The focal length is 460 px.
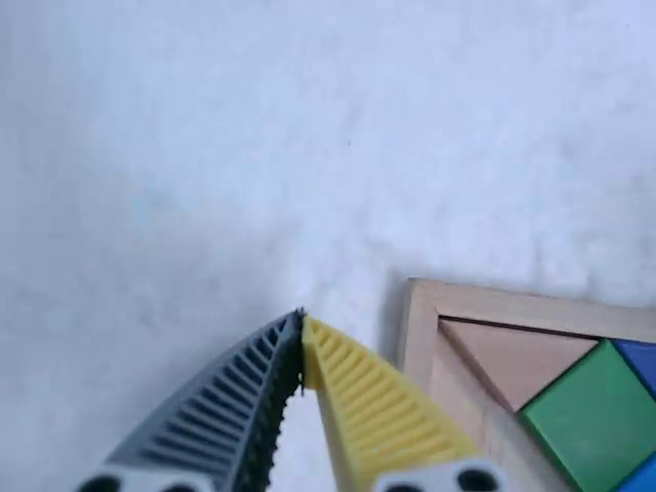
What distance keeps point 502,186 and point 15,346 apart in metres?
0.14

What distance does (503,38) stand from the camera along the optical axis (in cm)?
13.9

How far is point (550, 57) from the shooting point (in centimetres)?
13.9

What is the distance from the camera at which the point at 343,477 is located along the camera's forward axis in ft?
0.28

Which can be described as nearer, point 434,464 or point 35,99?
point 434,464

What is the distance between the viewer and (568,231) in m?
0.14

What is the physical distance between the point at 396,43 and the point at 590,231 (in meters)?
0.08

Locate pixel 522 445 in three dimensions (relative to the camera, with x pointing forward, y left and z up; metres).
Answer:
(0.131, -0.057, -0.057)

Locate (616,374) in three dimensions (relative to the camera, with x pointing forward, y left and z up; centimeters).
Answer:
(12.7, -8.1, -3.6)

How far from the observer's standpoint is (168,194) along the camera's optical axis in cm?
13.1

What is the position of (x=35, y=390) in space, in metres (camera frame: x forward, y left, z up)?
(0.128, 0.077, -0.041)

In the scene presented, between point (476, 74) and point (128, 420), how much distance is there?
5.49 inches

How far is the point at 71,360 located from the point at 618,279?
15.8cm

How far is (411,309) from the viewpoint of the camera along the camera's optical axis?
12.7cm

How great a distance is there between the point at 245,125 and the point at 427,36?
6.0 cm

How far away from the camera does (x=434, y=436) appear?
0.09 meters

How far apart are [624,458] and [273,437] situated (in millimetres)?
99

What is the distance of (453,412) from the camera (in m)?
0.13

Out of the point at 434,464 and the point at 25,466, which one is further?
the point at 25,466

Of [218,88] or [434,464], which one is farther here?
[218,88]

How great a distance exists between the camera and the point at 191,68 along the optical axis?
13.3cm
